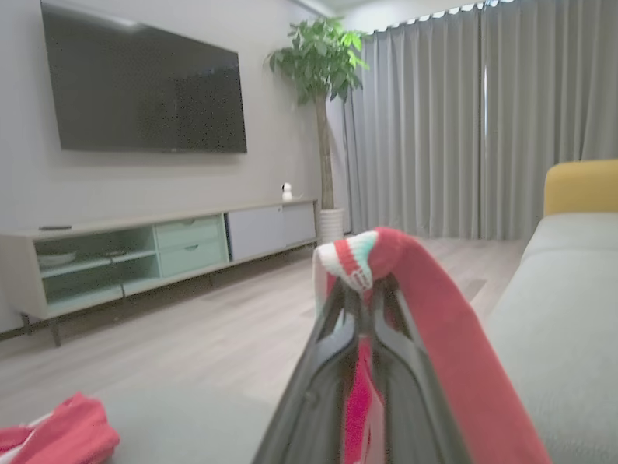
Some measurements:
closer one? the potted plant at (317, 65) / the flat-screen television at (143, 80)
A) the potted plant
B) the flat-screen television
B)
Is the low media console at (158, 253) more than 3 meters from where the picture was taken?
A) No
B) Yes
A)
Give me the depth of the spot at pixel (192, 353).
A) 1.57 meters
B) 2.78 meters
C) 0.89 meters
A)
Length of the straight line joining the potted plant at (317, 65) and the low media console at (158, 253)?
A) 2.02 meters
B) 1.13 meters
A)
